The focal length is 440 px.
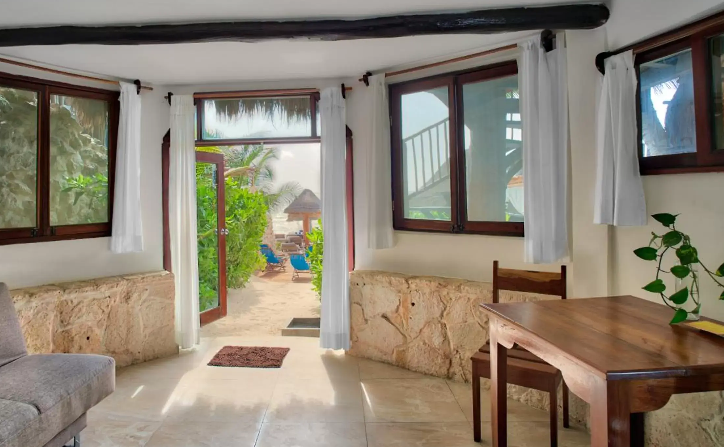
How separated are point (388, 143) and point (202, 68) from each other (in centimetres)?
167

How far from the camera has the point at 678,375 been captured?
56.3 inches

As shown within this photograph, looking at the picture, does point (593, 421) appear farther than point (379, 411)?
No

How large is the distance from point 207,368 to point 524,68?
3.28m

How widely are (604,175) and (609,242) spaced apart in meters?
0.41

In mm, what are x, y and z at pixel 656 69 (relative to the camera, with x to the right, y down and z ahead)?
(1514, -807, 2390)

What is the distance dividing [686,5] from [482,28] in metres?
0.95

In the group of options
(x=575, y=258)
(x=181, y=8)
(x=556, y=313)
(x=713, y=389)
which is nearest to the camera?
(x=713, y=389)

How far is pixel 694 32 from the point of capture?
2.13m

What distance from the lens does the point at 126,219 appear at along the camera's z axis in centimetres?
361

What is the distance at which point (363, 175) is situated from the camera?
392 centimetres

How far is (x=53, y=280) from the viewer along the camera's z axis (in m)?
3.38

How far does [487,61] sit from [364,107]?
1.10 metres

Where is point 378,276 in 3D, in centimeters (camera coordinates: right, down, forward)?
(12, 44, 378)

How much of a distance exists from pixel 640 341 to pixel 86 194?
3.93 meters

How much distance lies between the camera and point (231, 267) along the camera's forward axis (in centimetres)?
693

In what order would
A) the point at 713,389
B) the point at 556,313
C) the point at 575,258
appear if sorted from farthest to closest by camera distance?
the point at 575,258, the point at 556,313, the point at 713,389

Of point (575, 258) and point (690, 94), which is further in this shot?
point (575, 258)

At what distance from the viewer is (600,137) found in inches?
99.7

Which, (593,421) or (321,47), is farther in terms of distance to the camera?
(321,47)

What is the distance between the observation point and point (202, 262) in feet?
16.2

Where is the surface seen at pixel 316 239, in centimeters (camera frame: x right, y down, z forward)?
(-59, 19, 554)

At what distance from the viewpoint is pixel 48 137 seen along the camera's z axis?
336 cm
